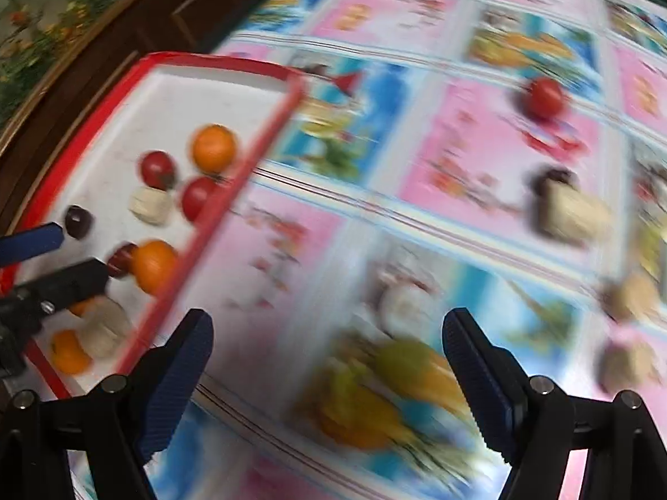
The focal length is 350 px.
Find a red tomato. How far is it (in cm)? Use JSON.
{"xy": [199, 190], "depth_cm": 21.3}
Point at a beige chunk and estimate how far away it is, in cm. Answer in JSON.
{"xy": [149, 203], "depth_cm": 22.2}
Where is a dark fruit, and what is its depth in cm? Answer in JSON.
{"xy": [158, 167], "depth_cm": 23.5}
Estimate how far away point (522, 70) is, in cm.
23.2
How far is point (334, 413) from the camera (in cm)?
16.0
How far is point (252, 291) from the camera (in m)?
0.204
